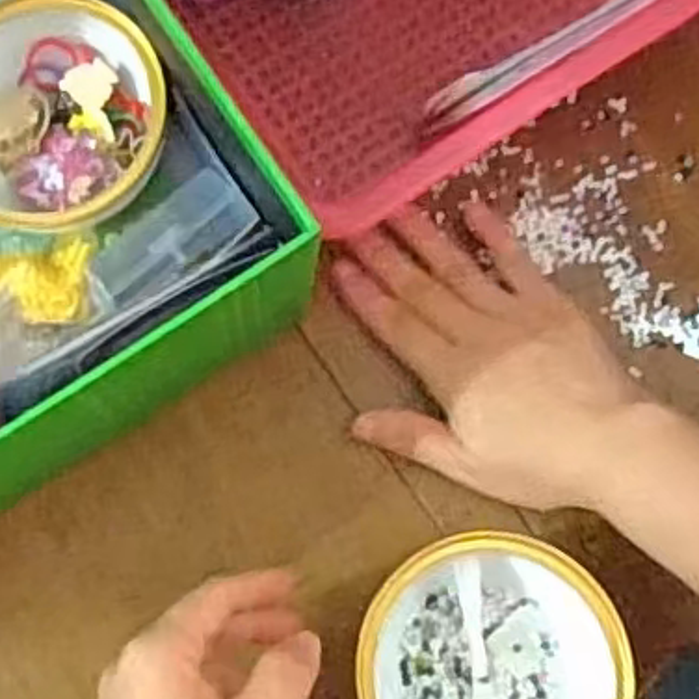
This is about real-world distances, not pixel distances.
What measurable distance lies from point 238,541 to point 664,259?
23.1 cm

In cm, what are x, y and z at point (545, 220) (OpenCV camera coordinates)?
(9.1, -6.0, 48.5)

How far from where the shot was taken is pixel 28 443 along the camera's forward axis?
45.5 centimetres

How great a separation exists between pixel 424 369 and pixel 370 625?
0.11 metres

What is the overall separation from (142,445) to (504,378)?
0.16 m

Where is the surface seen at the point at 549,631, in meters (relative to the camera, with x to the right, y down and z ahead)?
(0.081, 0.114, 0.440)

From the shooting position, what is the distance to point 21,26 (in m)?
0.46

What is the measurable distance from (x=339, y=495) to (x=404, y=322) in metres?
0.08

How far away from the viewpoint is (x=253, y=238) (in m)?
0.41

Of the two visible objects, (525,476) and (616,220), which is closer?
(525,476)

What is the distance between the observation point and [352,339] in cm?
46.9

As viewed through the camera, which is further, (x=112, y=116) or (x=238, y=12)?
(x=238, y=12)

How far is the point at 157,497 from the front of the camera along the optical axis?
1.506ft

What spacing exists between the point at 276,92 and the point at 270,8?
1.79 inches

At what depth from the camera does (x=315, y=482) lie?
0.46m

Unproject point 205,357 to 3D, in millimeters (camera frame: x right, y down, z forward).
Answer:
(-65, 3, 467)

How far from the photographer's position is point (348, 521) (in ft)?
1.51

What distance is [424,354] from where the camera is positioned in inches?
17.88

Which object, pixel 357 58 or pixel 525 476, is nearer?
pixel 525 476

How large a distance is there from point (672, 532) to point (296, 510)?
15.5cm

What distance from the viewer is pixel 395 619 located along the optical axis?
1.464 ft
